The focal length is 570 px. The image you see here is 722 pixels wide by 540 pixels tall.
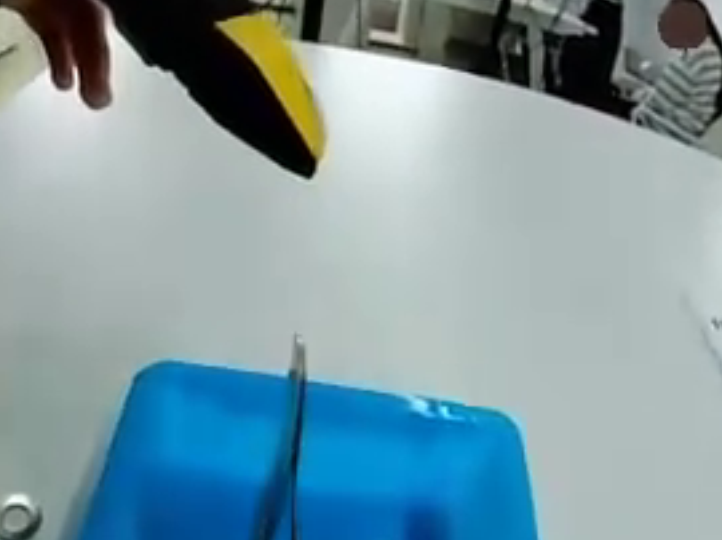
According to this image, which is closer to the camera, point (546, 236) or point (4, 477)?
point (4, 477)

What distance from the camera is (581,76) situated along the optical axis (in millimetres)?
2193

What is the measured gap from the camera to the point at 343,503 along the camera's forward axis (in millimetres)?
189

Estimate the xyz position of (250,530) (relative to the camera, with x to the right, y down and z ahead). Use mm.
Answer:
(-36, 89, 176)

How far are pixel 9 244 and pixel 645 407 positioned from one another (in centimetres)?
36.4

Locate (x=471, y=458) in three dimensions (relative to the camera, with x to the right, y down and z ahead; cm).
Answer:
(3.8, 6.2, 17.9)

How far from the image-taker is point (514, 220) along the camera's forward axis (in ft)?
1.340

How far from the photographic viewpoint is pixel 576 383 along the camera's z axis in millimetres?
279

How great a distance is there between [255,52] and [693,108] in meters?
2.061

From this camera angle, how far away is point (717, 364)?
32.6 centimetres

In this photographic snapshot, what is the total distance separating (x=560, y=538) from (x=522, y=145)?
42.7 cm

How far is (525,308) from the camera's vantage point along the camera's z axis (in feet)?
1.054

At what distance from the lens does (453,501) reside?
0.609ft

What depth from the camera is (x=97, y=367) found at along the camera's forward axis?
22.0 centimetres

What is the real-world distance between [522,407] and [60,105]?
0.439 m

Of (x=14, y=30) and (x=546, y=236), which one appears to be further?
(x=14, y=30)

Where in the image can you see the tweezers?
[290, 455]

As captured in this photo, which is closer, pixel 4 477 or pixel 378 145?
pixel 4 477
